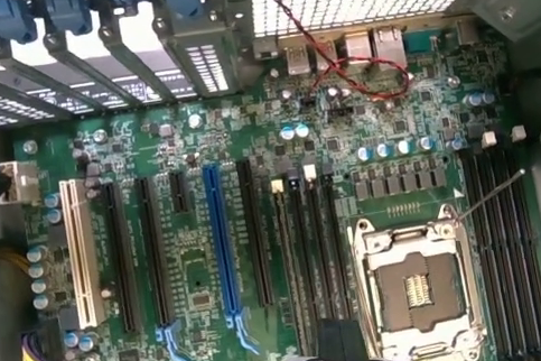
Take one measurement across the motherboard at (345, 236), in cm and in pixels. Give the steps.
True size ≈ 31.9 cm
Opposite edges: (30, 272), (538, 215)
Apparent size = √((538 - 30)² + (272 - 215)²) = 511 px
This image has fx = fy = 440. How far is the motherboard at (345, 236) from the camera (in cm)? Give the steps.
Distance from the camera = focal length × true size / apparent size = 440 × 31.9 / 511 = 27.5 cm
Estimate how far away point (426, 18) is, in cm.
25.9
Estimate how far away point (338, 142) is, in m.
0.283
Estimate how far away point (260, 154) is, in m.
0.279
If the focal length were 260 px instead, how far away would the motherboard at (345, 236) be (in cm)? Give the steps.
Distance from the camera = focal length × true size / apparent size = 260 × 31.9 / 511 = 16.2 cm
